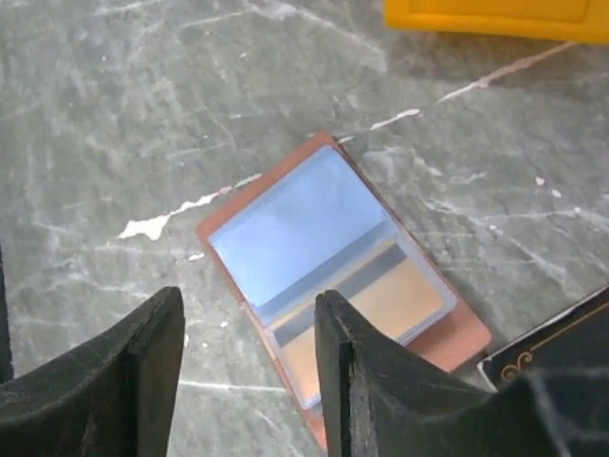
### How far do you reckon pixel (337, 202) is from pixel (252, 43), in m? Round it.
0.14

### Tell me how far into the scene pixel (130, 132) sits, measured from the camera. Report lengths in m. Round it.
0.39

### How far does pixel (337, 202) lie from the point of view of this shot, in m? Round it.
0.32

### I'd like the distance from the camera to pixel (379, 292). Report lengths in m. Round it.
0.29

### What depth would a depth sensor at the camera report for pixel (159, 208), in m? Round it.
0.37

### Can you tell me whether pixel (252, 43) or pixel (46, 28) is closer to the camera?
pixel (252, 43)

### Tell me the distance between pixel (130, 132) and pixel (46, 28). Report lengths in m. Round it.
0.15

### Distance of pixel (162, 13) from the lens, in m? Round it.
0.41

